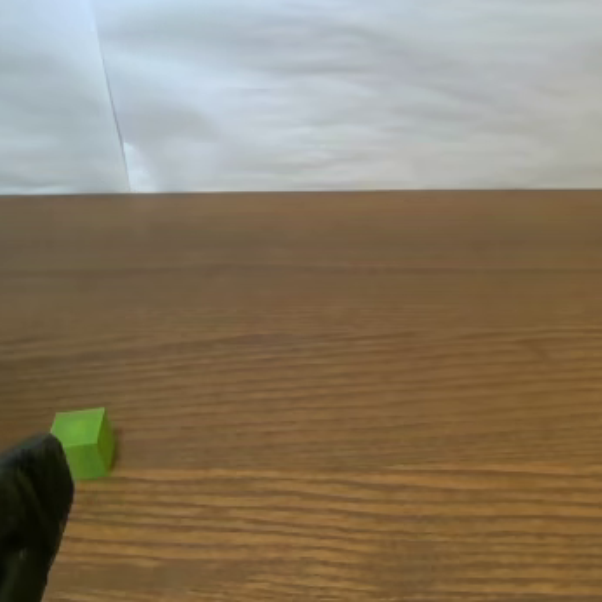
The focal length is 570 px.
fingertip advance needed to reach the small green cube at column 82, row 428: 13 centimeters.
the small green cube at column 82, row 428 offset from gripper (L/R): 15 centimeters to the left.
